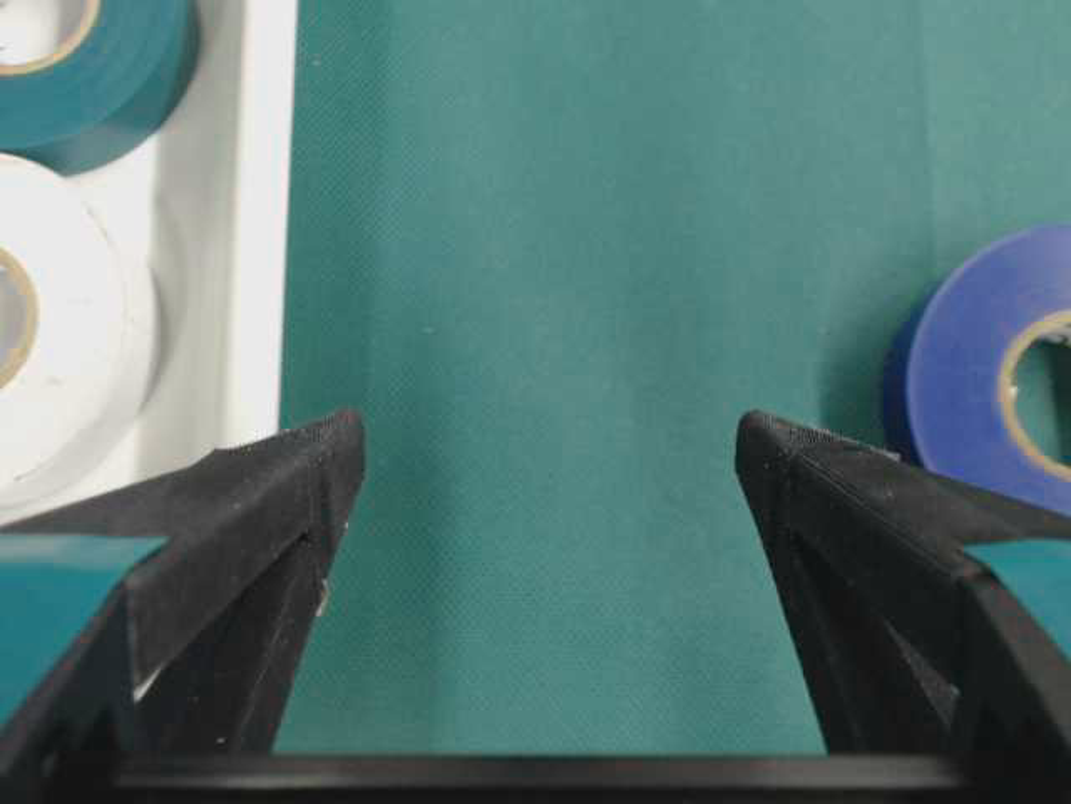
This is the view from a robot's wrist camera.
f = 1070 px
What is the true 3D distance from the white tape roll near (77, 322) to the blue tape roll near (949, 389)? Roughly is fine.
18 centimetres
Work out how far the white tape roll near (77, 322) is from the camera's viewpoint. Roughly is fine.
22 centimetres
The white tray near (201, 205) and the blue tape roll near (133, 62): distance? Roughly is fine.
3 centimetres
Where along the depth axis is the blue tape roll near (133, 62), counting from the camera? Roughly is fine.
23 centimetres
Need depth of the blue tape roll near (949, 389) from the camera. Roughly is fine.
22 centimetres
